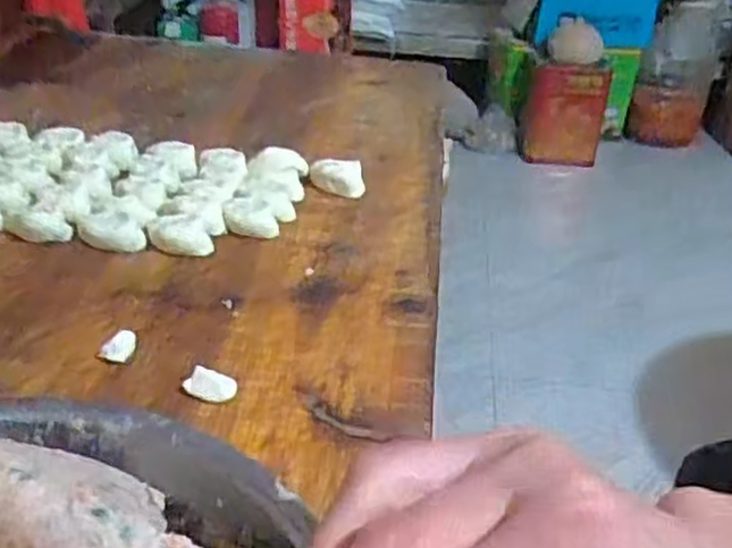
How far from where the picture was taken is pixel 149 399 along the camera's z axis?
0.463 metres

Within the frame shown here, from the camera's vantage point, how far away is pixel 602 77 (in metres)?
2.598

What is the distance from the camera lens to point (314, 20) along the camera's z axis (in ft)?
8.912

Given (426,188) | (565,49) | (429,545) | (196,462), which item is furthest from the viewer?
(565,49)

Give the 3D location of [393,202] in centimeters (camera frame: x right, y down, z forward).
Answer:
(2.4, -6.2, 70.0)

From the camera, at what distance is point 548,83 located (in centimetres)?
248.0

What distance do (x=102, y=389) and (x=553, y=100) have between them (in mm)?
2285

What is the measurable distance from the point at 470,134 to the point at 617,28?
561mm

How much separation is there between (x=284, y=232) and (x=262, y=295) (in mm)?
99

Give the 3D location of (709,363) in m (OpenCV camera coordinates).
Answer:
(0.767, 0.200, 1.789)

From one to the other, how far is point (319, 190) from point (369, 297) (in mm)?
169

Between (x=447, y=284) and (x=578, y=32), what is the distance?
0.977 metres

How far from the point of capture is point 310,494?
0.416 metres

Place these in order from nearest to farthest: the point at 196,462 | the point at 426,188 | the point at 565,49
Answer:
1. the point at 196,462
2. the point at 426,188
3. the point at 565,49

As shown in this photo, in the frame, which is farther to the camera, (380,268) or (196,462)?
(380,268)

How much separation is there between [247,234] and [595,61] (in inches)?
83.99

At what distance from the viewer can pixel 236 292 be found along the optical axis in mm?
563

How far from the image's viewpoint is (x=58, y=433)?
0.328 m

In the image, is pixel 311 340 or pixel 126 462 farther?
pixel 311 340

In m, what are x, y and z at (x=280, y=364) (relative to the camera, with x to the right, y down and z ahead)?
(-0.053, 0.056, 0.500)

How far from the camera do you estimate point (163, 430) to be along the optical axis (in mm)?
326

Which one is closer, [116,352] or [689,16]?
[116,352]

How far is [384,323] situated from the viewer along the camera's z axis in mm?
540
